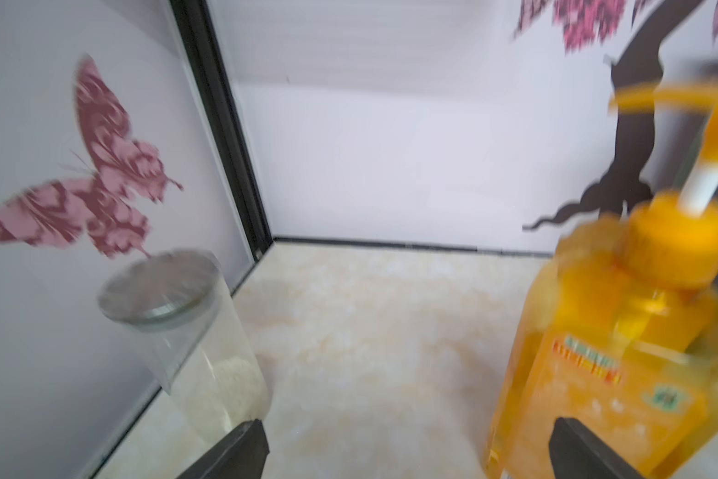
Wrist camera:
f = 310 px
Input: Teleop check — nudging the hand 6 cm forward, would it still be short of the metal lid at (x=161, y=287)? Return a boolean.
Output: true
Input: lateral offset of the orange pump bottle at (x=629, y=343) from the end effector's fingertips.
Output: 9.3 cm to the right
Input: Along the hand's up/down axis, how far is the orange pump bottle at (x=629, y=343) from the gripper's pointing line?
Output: 0.3 cm up
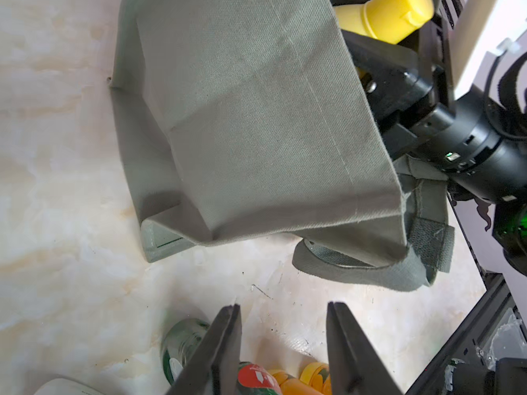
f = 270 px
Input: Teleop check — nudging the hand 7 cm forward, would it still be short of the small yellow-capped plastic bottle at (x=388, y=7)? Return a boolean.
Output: true
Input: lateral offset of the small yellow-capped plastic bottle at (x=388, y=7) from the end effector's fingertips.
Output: 5.7 cm to the right
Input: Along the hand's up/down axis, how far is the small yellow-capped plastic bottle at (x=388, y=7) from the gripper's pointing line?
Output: 9.6 cm up
